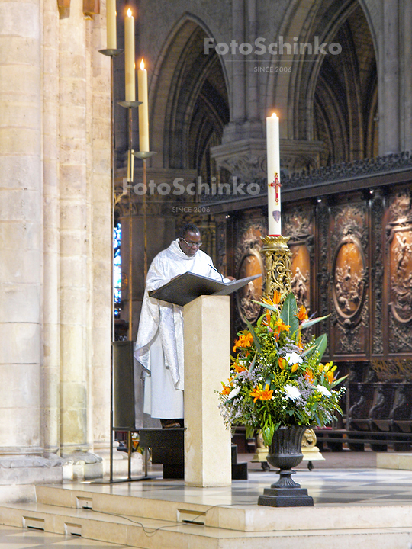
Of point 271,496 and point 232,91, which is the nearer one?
point 271,496

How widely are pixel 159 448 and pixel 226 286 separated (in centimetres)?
172

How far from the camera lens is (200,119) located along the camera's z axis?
53832 mm

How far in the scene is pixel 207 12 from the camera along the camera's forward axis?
38.3 metres

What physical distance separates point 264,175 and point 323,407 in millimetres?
26078

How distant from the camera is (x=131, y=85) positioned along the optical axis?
47.7 feet

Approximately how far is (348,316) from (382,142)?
9.74 ft

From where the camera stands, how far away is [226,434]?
445 inches

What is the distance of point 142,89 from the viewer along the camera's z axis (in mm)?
15174

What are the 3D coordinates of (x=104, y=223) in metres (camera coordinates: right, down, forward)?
(-0.85, -0.42, 15.95)

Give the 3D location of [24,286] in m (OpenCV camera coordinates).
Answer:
(-1.26, 0.08, 13.31)

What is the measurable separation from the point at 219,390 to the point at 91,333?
4.24 metres

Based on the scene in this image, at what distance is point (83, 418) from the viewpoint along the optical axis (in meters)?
14.4

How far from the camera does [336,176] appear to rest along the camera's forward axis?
29.7 metres

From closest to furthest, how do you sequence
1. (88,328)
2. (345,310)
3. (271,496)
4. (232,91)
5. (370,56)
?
(271,496), (88,328), (345,310), (232,91), (370,56)

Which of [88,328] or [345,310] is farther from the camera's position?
[345,310]

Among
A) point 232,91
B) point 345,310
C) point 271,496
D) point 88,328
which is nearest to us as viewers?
point 271,496

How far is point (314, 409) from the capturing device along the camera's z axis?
928 cm

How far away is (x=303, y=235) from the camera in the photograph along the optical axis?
102ft

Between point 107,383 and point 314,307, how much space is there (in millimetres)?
15490

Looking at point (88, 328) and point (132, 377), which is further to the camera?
point (88, 328)

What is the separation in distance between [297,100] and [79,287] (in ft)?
71.5

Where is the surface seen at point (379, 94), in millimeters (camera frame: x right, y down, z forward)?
(2823, -2934, 31005)
